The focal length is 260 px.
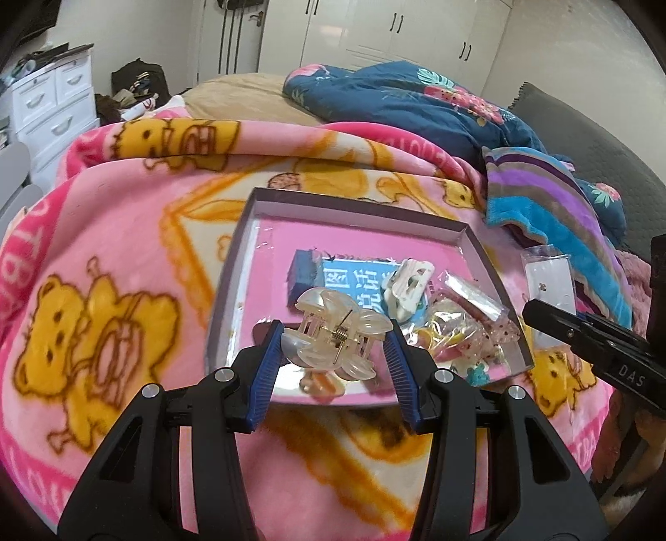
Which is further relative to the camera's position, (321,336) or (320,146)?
(320,146)

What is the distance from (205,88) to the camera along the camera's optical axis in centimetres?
78.5

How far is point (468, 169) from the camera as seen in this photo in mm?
483

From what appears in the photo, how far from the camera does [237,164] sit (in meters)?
0.372

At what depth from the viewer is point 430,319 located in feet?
0.743

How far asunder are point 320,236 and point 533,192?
1.126 feet

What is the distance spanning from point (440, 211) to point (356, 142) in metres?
0.189

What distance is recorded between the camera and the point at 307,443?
0.156m

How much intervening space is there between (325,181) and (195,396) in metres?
0.373

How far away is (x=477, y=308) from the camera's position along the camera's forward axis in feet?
0.749

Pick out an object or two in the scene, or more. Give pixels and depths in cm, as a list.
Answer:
- white hair clip [406,291]: 23.7 cm
- shallow box lid tray [233,266]: 22.2 cm
- dark blue floral quilt [396,99]: 50.5 cm

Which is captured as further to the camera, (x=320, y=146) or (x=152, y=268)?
(x=320, y=146)

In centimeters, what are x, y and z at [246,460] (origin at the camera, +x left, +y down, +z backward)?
(6.2, 13.9, -13.6)

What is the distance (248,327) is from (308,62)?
2600mm

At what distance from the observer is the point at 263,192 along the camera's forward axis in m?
0.286

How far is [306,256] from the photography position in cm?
23.2

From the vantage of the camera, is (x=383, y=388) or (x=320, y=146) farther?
(x=320, y=146)

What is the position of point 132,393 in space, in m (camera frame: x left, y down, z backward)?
(0.156, 0.100, -0.135)
